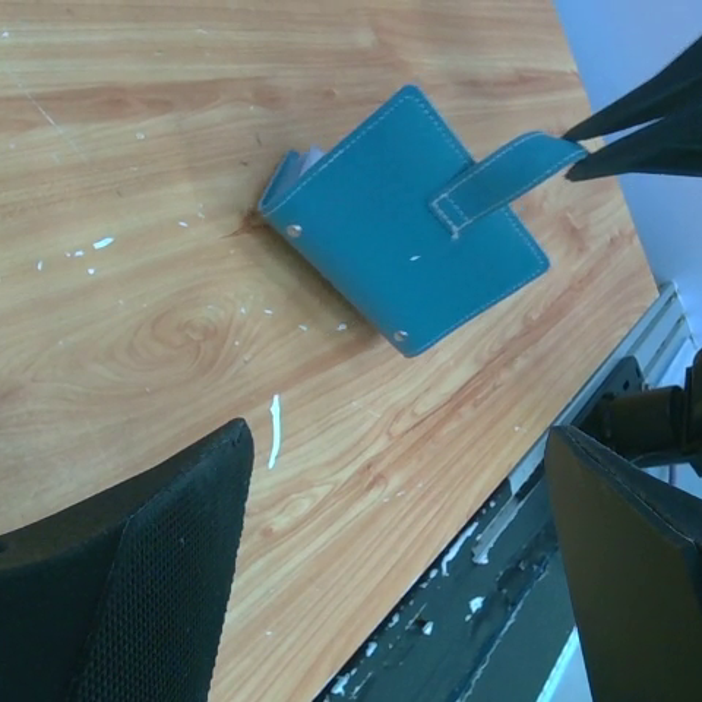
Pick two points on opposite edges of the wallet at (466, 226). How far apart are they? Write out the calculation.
Actual size: about 10.0 cm
Edge pixels: (361, 124), (525, 284)
Size in the image = sqrt((525 - 361)^2 + (284 - 124)^2) = 229 px
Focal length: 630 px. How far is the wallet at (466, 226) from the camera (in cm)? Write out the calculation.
Distance = focal length * actual size / size in the image = 630 * 10.0 / 229 = 27.5 cm
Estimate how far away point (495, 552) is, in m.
0.39
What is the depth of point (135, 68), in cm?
27.3
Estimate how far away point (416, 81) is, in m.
0.43
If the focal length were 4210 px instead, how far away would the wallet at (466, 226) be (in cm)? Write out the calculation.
Distance = focal length * actual size / size in the image = 4210 * 10.0 / 229 = 183.8 cm
